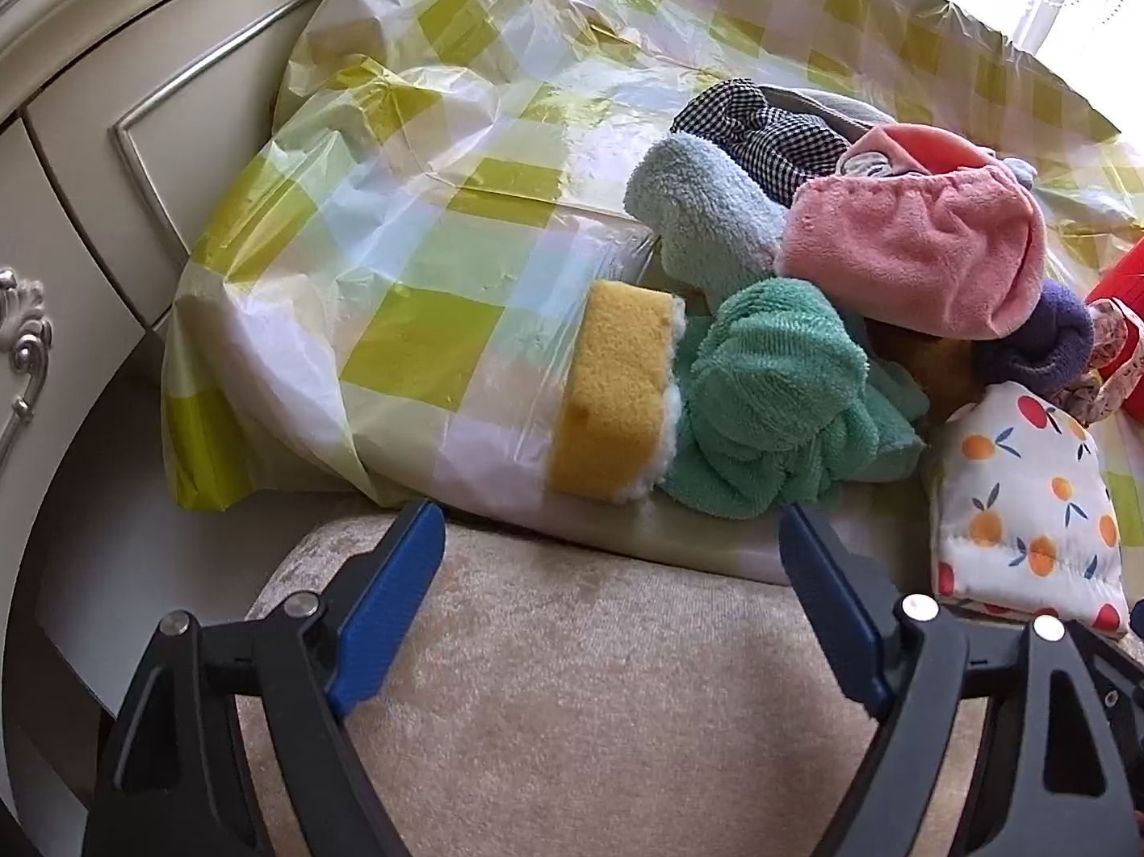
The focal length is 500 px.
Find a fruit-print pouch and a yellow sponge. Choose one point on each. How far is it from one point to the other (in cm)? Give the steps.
Fruit-print pouch: at (1026, 500), depth: about 12.9 cm
Yellow sponge: at (610, 387), depth: about 12.1 cm
Difference in the image plane: about 15.6 cm
Depth difference = 12.9 - 12.1 = 0.8 cm
Straight-line distance = sqrt(difference in the image plane^2 + depth difference^2) = sqrt(15.6^2 + 0.8^2) = 15.6 cm
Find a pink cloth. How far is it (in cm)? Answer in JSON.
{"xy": [921, 250], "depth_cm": 14.3}
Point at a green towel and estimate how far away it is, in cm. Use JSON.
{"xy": [776, 395], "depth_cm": 13.4}
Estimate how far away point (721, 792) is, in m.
0.08
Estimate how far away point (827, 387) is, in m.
0.13
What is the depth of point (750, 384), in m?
0.14
